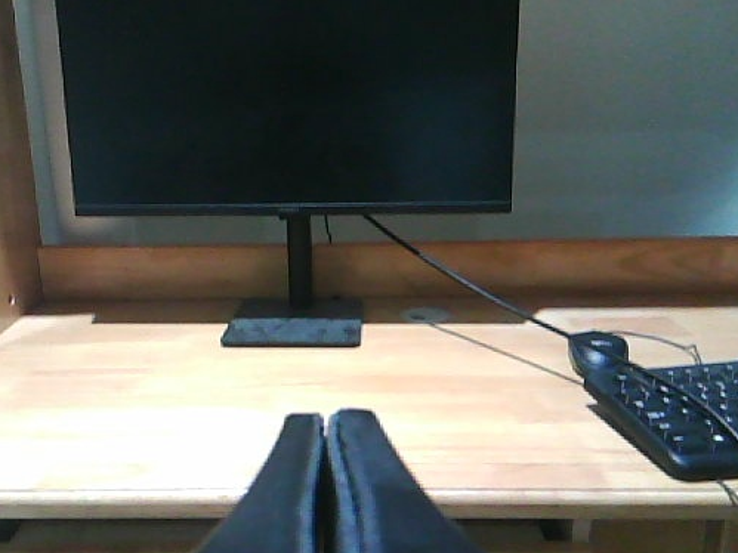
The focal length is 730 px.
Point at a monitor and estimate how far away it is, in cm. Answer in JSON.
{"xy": [283, 79], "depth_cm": 86.1}
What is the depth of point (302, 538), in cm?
8.1
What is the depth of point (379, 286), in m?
1.065
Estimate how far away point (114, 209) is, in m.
0.899
